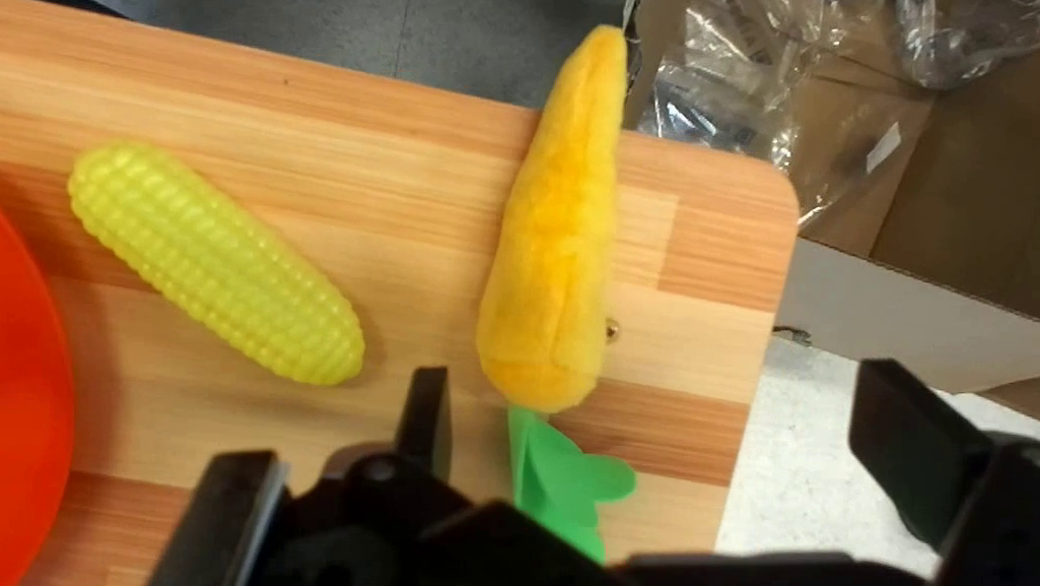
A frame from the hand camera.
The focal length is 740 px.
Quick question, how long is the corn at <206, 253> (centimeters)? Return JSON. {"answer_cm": 9.0}
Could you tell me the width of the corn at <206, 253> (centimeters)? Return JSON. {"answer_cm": 3.1}
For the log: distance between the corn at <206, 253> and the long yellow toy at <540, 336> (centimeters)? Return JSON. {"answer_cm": 9.0}
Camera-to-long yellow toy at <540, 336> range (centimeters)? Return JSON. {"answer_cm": 19.8}
